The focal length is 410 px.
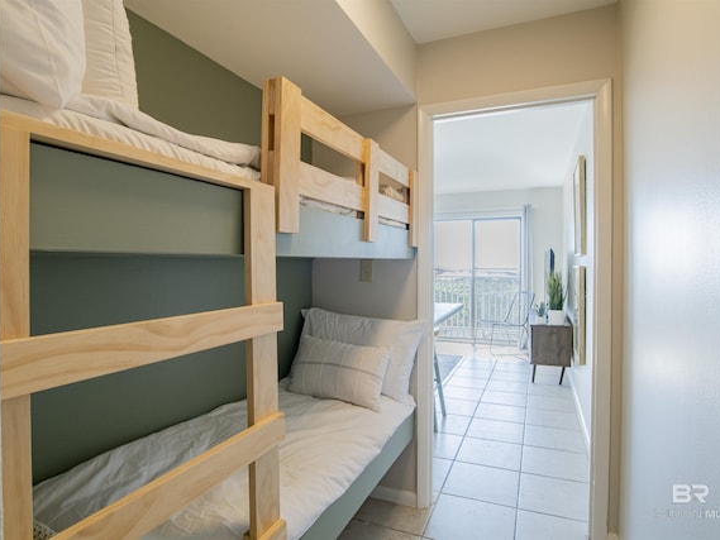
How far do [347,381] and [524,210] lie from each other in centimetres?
514

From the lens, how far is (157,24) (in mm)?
1512

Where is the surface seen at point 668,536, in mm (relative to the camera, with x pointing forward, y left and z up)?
(1157, -867, -750)

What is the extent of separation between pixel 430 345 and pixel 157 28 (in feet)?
6.24

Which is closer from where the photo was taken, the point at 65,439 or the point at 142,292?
the point at 65,439

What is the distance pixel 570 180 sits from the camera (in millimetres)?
4597

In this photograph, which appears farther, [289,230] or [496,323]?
[496,323]

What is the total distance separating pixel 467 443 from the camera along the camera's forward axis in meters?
2.95

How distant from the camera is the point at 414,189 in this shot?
2122mm

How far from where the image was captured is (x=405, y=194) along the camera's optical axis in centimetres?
213

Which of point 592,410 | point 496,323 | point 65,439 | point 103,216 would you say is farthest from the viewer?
point 496,323

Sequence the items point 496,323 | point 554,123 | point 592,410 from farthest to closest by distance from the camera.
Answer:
1. point 496,323
2. point 554,123
3. point 592,410

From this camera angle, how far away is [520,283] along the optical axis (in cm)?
633

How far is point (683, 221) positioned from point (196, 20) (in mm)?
1701

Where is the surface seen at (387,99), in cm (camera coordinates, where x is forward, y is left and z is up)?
(212, -14, 89)

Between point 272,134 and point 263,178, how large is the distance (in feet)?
0.42

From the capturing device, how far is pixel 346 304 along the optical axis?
2.39 meters

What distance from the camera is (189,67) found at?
65.2 inches

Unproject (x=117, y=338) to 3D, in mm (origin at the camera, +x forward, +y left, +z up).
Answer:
(660, 401, -113)

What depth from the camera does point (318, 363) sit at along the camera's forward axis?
2.06m

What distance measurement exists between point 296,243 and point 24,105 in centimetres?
68

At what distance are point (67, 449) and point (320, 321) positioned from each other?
1.27m

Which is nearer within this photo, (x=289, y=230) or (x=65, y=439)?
(x=289, y=230)
